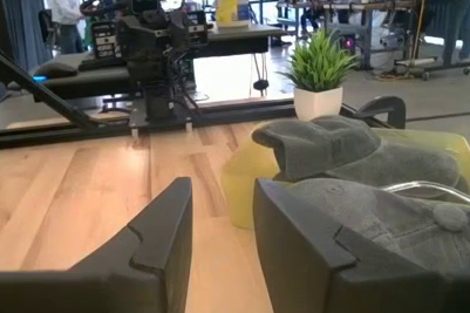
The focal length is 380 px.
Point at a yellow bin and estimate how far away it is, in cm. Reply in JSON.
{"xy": [253, 157], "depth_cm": 45.1}
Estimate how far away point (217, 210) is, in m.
0.47
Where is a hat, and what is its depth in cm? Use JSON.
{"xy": [328, 148], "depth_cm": 37.6}
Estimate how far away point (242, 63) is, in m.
1.17
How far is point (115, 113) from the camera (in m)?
0.84
